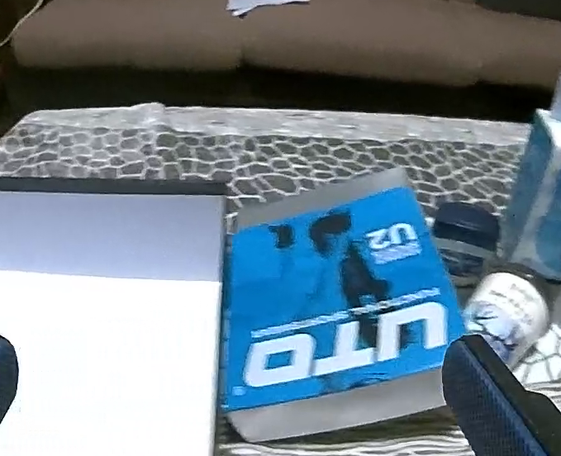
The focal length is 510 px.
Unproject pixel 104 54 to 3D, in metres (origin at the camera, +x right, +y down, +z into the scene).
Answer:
(-0.435, -0.431, 1.162)

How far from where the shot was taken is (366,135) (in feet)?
2.421

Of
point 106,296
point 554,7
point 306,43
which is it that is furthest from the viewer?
point 554,7

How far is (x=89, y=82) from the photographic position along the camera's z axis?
1.215 m

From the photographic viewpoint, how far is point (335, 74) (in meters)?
1.213

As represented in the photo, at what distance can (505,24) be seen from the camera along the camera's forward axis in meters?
1.364

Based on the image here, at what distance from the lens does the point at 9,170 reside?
0.610 m

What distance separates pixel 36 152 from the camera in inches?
25.57

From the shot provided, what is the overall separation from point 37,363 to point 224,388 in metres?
0.178

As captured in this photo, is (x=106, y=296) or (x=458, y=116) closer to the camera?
(x=106, y=296)

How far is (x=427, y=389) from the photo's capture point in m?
0.320

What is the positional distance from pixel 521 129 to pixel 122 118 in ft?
2.171

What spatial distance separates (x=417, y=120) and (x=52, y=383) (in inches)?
25.75

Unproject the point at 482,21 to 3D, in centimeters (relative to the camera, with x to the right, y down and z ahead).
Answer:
(62.7, -60.5, 136.1)

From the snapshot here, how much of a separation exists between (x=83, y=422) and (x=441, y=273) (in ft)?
0.962

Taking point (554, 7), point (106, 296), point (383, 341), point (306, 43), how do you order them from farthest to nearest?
point (554, 7), point (306, 43), point (106, 296), point (383, 341)

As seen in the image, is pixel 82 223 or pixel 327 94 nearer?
pixel 82 223

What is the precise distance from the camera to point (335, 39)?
3.845 ft

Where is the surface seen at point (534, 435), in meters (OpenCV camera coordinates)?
(0.045, 0.036, 0.075)

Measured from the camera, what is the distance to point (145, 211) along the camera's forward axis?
42.2cm

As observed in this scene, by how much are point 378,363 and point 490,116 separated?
1.191 m

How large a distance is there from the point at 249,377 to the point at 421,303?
0.128m

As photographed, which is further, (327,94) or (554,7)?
(554,7)
